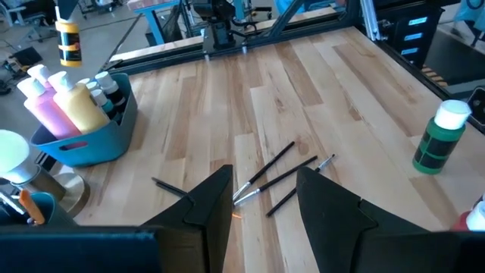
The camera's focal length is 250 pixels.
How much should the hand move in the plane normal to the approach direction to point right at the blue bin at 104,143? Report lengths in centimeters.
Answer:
25 centimeters left, 10 centimeters down
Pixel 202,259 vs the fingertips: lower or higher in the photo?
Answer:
lower
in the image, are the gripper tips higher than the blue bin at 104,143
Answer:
no
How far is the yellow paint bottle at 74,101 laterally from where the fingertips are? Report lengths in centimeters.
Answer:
27 centimeters left
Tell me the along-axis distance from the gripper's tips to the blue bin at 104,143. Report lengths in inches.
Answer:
12 inches
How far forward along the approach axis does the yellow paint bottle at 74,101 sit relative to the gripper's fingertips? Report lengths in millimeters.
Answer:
276 millimeters
